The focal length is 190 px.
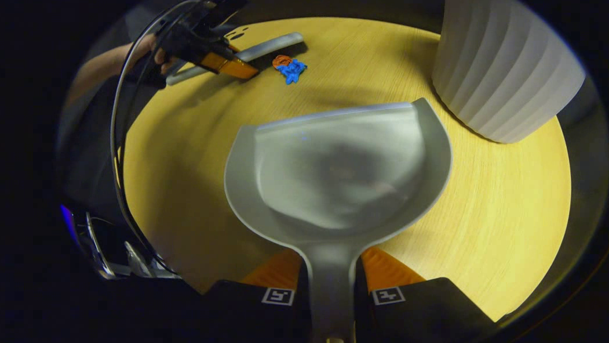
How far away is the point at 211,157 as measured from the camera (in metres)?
0.245

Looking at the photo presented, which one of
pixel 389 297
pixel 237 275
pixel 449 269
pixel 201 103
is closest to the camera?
pixel 389 297

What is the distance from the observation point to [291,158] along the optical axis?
179mm

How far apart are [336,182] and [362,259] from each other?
0.078 metres

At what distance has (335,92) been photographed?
229 mm

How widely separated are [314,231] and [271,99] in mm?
216

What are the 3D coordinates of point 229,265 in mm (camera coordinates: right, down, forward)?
(-94, 127, 183)

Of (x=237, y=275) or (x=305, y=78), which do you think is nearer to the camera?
(x=237, y=275)

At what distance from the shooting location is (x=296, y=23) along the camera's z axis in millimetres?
383

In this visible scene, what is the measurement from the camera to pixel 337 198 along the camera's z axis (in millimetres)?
155

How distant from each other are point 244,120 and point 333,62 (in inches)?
7.08

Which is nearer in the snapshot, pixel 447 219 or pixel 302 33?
pixel 447 219

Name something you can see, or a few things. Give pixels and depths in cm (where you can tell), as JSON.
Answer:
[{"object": "grey plastic dustpan", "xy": [338, 171], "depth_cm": 16.1}, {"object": "white ribbed bin", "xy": [498, 81]}]

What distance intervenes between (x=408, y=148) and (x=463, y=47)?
0.138m

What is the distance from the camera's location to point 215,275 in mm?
182

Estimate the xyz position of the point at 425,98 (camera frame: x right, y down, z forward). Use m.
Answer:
(0.110, -0.077, 0.133)

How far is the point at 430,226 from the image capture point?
13.9 cm

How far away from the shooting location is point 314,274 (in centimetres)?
9.3
